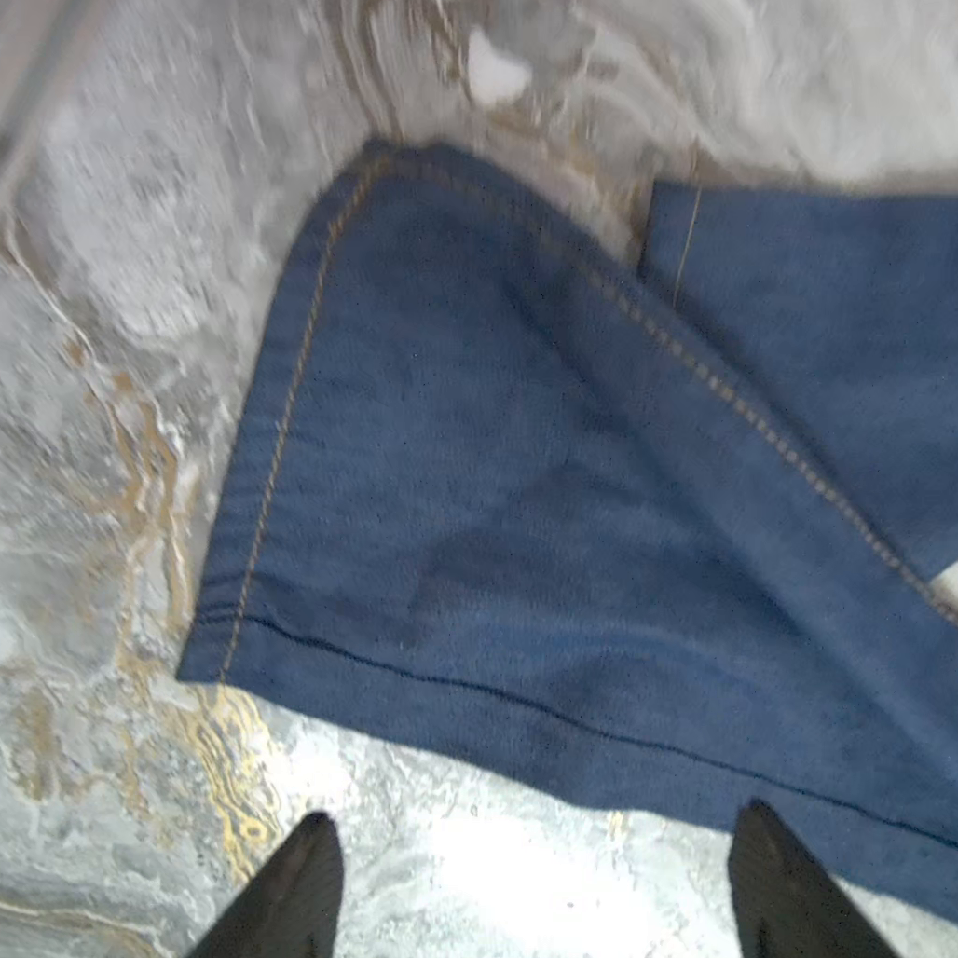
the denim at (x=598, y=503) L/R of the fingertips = right
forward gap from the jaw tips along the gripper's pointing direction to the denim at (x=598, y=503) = 118 mm
